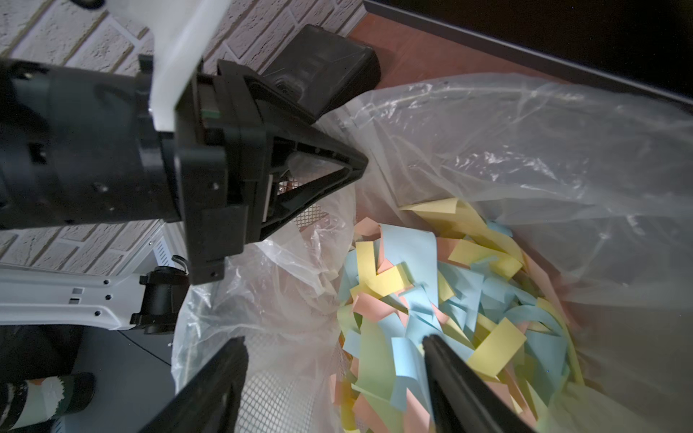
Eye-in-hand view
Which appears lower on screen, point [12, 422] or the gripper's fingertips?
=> In the picture, point [12, 422] appears lower than the gripper's fingertips.
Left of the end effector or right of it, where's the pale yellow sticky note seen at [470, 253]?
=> Confirmed: right.
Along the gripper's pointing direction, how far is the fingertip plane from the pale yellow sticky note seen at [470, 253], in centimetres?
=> Around 10.1 centimetres to go.
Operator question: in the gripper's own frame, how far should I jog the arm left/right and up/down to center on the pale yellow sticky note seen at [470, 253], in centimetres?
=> Move 10.8 centimetres right and 2.8 centimetres down.
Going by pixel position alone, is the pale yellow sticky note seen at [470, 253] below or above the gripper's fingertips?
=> The pale yellow sticky note seen at [470, 253] appears above the gripper's fingertips in the camera image.
